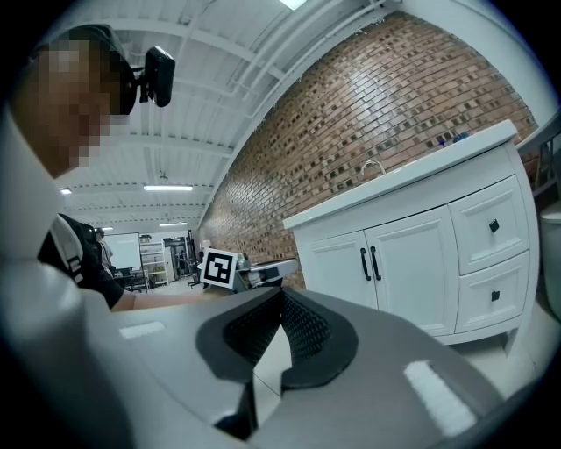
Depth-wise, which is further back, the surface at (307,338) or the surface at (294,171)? surface at (294,171)
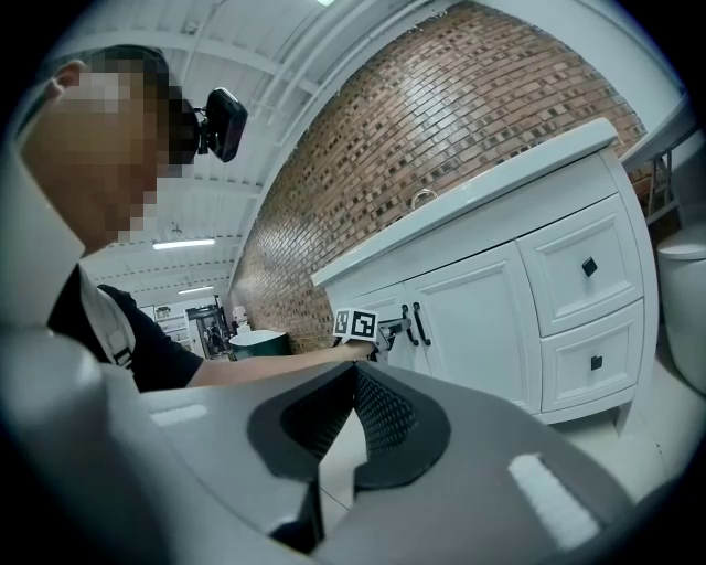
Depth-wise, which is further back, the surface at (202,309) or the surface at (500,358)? surface at (202,309)
